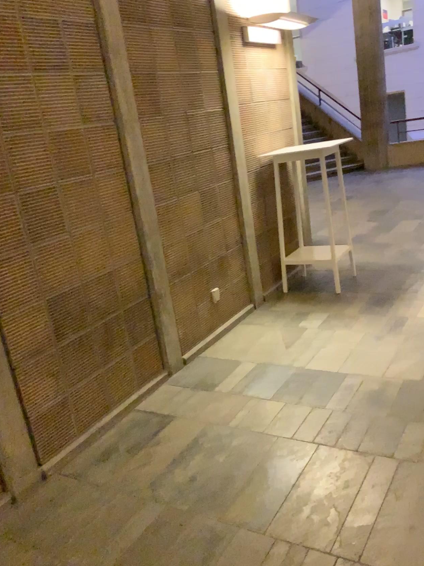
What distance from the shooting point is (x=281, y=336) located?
375 centimetres

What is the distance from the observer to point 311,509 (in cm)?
209

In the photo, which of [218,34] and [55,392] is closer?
[55,392]

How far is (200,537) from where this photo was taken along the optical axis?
203 centimetres

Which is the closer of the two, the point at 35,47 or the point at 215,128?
the point at 35,47

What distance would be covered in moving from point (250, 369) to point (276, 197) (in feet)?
6.39

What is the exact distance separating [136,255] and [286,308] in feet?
5.06

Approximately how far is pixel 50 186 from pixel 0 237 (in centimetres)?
39

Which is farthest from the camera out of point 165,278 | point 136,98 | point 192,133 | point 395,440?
point 192,133

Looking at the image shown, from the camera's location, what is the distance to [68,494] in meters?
2.41

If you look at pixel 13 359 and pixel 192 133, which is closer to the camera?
pixel 13 359

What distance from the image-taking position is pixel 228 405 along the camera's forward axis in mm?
2968

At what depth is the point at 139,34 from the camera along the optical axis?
10.3 ft

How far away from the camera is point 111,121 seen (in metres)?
2.95

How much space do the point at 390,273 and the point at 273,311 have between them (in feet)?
3.93

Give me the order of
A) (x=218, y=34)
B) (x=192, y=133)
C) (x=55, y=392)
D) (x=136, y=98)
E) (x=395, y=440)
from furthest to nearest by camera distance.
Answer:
(x=218, y=34)
(x=192, y=133)
(x=136, y=98)
(x=55, y=392)
(x=395, y=440)

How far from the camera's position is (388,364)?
3111mm

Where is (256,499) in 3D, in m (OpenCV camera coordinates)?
(0.18, 0.87, 2.19)

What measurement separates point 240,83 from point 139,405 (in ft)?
8.35

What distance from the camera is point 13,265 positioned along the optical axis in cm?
241

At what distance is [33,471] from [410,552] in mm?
1660

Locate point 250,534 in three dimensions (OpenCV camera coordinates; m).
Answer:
(0.15, 0.93, 2.01)

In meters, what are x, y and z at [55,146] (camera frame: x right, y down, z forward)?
(-0.76, -0.66, 2.61)
